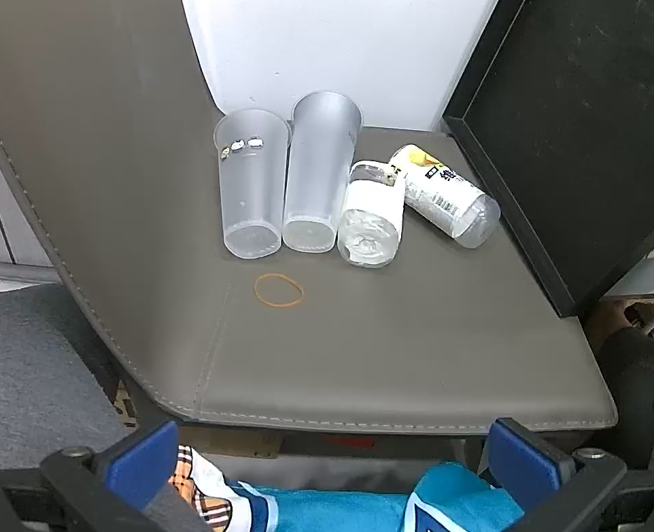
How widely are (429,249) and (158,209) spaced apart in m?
0.284

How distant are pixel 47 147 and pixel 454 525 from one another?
351mm

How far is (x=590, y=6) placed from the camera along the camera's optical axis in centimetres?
46.1

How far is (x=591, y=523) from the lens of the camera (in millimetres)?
70

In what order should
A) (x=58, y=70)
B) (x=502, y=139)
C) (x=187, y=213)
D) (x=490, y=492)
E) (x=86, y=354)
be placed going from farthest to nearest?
(x=502, y=139) > (x=187, y=213) > (x=490, y=492) > (x=86, y=354) > (x=58, y=70)

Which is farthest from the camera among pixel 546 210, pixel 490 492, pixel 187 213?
pixel 546 210

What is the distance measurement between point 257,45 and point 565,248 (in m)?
0.456

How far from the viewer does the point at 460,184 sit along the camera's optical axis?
52.6 cm

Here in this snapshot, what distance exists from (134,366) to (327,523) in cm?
17.3

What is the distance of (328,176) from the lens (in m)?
0.514

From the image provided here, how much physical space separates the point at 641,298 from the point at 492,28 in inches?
15.06

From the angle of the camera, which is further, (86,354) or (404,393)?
(404,393)

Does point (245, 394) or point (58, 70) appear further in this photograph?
point (245, 394)

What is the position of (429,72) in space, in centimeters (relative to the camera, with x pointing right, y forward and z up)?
(14.0, 65.7, 26.9)

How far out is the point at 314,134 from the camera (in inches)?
21.28

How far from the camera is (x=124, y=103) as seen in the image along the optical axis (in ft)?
1.166

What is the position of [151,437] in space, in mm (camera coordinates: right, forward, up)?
(-43, 112, -41)

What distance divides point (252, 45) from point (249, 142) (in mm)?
202

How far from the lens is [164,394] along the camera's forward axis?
0.363 metres

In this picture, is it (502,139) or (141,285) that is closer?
(141,285)

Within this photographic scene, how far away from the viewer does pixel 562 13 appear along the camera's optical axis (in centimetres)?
50.1

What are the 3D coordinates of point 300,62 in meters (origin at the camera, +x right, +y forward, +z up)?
(-0.036, 0.643, 0.274)

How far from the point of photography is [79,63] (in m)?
0.283
